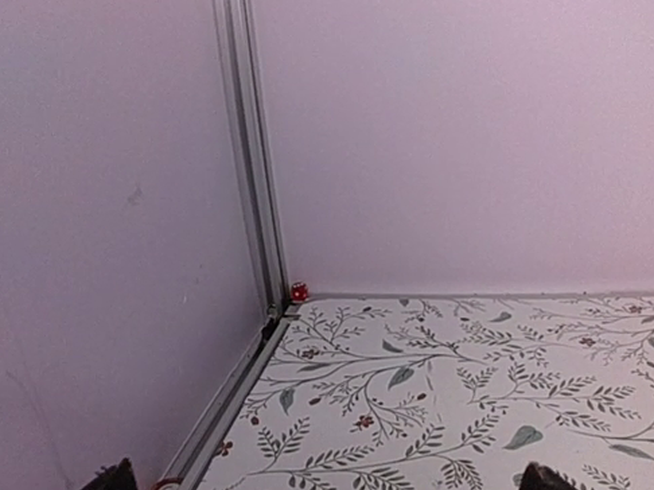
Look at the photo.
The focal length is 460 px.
Prompt: Estimate the distance between the camera and the point at (610, 373). (Unit: millimetres) Digits only.
Response: 325

Prompt: farther from camera: the point at (318, 443) or the point at (442, 27)?
Response: point at (442, 27)

Prompt: Estimate how far the point at (357, 80) lies from the point at (442, 27) in the physical scene. (Unit: millimetres) Digits only.
Response: 104

Prompt: Where along the depth axis is the point at (69, 483), counting from the camera in millimetres? Digits only.
Response: 234

Prompt: the depth at the point at (521, 108) in millimetres? Digits only.
Response: 428

Prompt: Could you estimate how far the point at (245, 217) is from the camera in millimetres? Digits only.
Response: 509

Prompt: I'm wondering how far the point at (245, 217) is from the point at (318, 443). (Unit: millimetres) Digits only.
Response: 279

